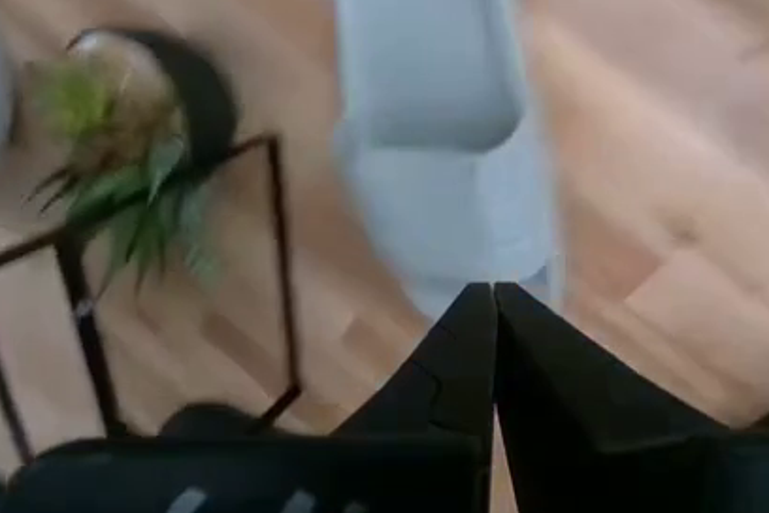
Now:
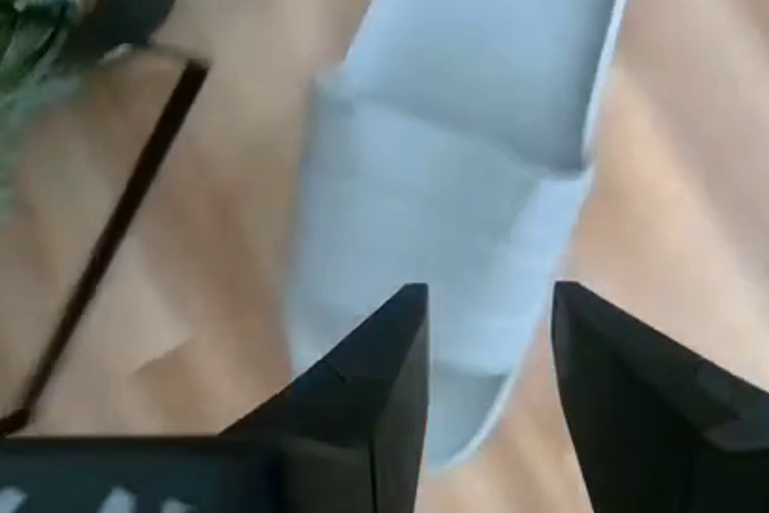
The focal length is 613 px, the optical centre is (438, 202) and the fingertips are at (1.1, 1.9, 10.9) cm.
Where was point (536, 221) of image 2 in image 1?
[494, 183]
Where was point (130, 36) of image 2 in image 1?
[223, 148]
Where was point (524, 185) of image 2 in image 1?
[472, 167]
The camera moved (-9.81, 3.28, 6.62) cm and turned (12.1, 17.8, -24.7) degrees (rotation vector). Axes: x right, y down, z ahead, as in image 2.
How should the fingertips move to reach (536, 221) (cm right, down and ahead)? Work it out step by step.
In image 1: (494, 183)
Lens distortion: small
Corrected for the turn = (494, 183) rotated by (-12.1, -17.8, 24.7) degrees = (280, 296)
Parallax in x = 280 - 536 = -256 px
Pixels from centre = 280 - 438 = -158 px
Depth = (focal length * move right - pixels from centre * move ahead) / parallax = (613 * (-9.81) - (-158) * 6.62) / (-256) = (-6013.53 - (-1045.96)) / (-256) = -4967.57 / (-256) = 19.4 cm
Right of the camera = (x - centre x) * depth / focal length = (536 - 438) * 19.4 / 613 = 3.1 cm
Down from the camera = (y - centre y) * depth / focal length = (221 - 202) * 19.4 / 613 = 0.6 cm
From the fingertips = (right, down, depth) - fingertips = (3.1, 0.6, 19.4) - (1.1, 1.9, 10.9) = (2.0, -1.3, 8.5) cm
Is that point where the fingertips would close? no
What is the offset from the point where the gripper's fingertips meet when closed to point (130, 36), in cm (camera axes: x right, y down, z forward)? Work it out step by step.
In image 1: (223, 148)
Lens distortion: small
Corrected for the turn = (223, 148) rotated by (-12.1, -17.8, 24.7) degrees = (8, 133)
Parallax in x = 8 - 130 = -122 px
Pixels from centre = 8 - 438 = -430 px
Depth = (focal length * move right - pixels from centre * move ahead) / parallax = (613 * (-9.81) - (-430) * 6.62) / (-122) = (-6013.53 - (-2846.6)) / (-122) = -3166.93 / (-122) = 26.0 cm
Right of the camera = (x - centre x) * depth / focal length = (130 - 438) * 26.0 / 613 = -13.1 cm
Down from the camera = (y - centre y) * depth / focal length = (36 - 202) * 26.0 / 613 = -7.0 cm
From the fingertips = (right, down, depth) - fingertips = (-13.1, -7.0, 26.0) - (1.1, 1.9, 10.9) = (-14.2, -8.9, 15.1) cm
Is that point where the fingertips would close? no
